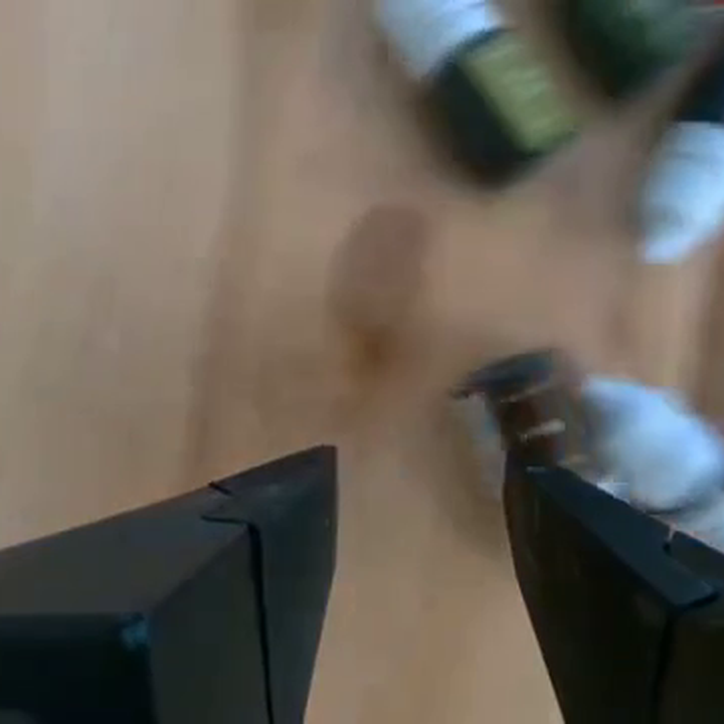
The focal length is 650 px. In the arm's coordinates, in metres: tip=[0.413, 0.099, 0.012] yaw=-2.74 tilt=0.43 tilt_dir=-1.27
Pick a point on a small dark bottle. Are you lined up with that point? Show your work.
Small dark bottle: pixel (501, 109)
Spot straight below the gripper: (415, 464)
Error right in the image ≈ 0.013 m
Error up in the image ≈ 0.064 m
Image right, in the arm's axes = (cos(yaw), sin(yaw)) = (cos(-2.74), sin(-2.74)) = (-0.920, -0.391)
Image up, in the arm's axes = (-sin(yaw), cos(yaw)) = (0.391, -0.920)
Move = error right * image right + error up * image up = 0.013 * (-0.920, -0.391) + 0.064 * (0.391, -0.920) = (0.013, -0.064) m
Goal = tip + move = (0.413, 0.099) + (0.013, -0.064) = (0.426, 0.035) m
Distance to move = sqrt(0.013^2 + (-0.064)^2) = 0.065 m
Lined up (within 0.02 m)? 0.065 >= 0.02, so no
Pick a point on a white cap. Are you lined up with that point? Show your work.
White cap: pixel (714, 161)
Spot straight below the gripper: (415, 464)
Error right in the image ≈ 0.054 m
Error up in the image ≈ 0.058 m
Image right, in the arm's axes = (cos(yaw), sin(yaw)) = (cos(-2.74), sin(-2.74)) = (-0.920, -0.391)
Image up, in the arm's axes = (-sin(yaw), cos(yaw)) = (0.391, -0.920)
Move = error right * image right + error up * image up = 0.054 * (-0.920, -0.391) + 0.058 * (0.391, -0.920) = (-0.027, -0.074) m
Goal = tip + move = (0.413, 0.099) + (-0.027, -0.074) = (0.386, 0.025) m
Distance to move = sqrt((-0.027)^2 + (-0.074)^2) = 0.079 m
Lined up (within 0.02 m)? 0.079 >= 0.02, so no
